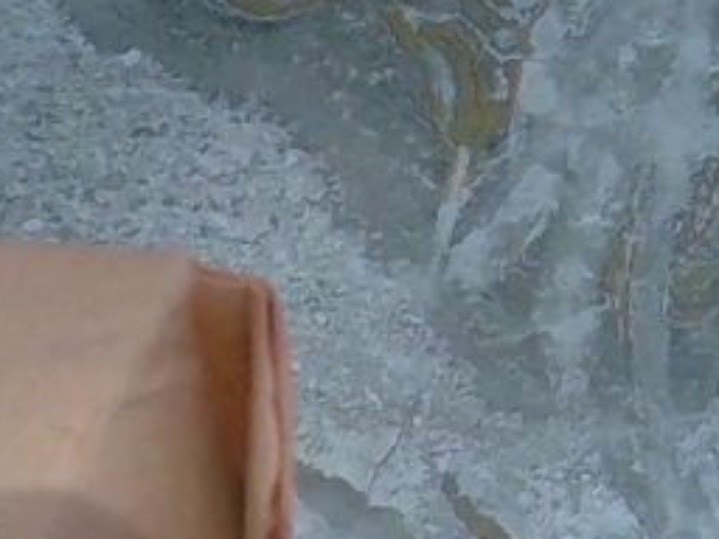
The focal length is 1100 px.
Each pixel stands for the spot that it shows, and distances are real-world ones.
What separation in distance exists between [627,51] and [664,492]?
7.7 cm

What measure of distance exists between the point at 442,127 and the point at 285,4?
0.034 meters

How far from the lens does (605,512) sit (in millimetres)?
192

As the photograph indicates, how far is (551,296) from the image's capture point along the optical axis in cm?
19.5

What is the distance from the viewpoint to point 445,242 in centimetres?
19.2

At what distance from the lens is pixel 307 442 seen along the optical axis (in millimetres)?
183

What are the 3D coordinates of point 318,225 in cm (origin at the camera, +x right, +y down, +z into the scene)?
(-0.7, -0.7, 18.8)

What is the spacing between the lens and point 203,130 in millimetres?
186

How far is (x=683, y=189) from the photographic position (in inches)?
7.99

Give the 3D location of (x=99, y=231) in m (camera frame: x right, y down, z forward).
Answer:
(-0.043, -0.006, 0.180)

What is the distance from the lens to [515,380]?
0.192m

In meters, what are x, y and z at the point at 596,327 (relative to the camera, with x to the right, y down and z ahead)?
(0.040, 0.010, 0.196)

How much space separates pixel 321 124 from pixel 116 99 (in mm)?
35

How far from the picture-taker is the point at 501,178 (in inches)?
7.72

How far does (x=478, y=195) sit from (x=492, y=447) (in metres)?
0.043

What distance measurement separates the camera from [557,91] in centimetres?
20.0

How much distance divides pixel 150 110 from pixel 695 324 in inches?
3.99

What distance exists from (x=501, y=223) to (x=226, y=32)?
0.188 feet
